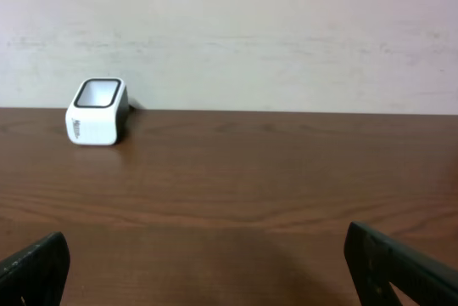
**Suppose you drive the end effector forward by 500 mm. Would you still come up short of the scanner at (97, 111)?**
No

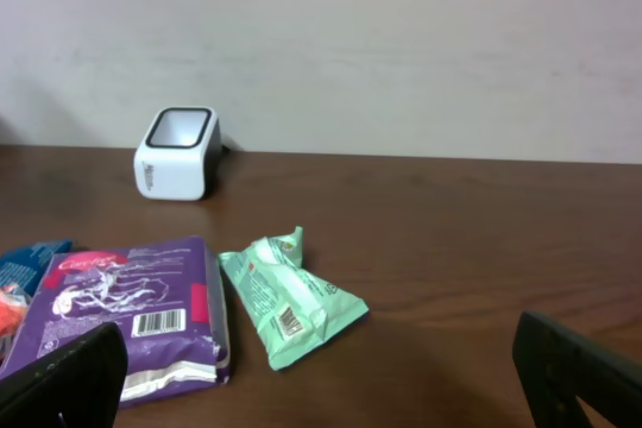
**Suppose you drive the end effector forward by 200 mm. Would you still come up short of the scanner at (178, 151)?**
Yes

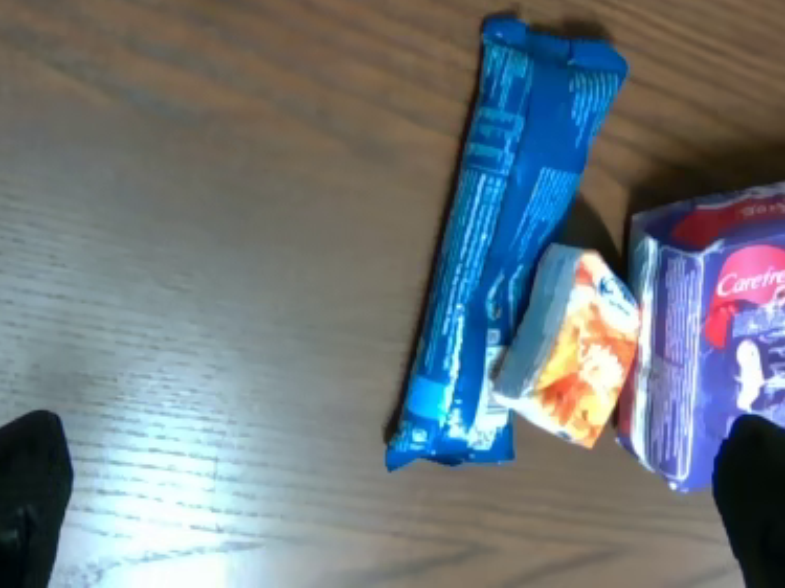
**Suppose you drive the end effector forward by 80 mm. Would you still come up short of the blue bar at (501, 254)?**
Yes

